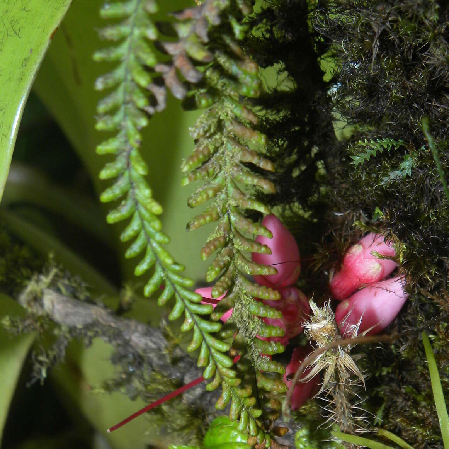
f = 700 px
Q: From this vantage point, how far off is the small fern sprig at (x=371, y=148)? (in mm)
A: ~192 millimeters
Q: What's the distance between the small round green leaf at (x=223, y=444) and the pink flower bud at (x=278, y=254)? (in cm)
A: ~5.5 centimeters
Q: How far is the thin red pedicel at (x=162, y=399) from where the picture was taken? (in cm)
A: ~20.8 centimeters
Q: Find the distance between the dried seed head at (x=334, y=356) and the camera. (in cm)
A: ~18.0 centimeters
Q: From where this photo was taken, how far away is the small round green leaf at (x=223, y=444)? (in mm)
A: ~196 millimeters
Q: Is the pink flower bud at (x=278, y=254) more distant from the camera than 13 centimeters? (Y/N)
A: Y
